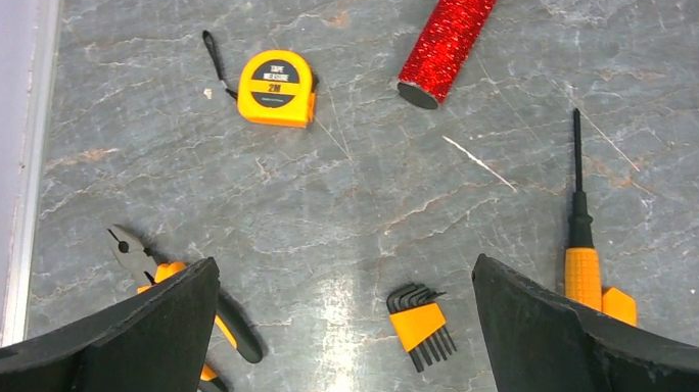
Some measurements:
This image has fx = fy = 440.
To get the yellow tape measure closer to the gripper, should someone slide it right or left in the camera image? right
To help someone find the yellow tape measure, should I tell them to look left of the red glittery cylinder seen at (452,30) in the image? yes
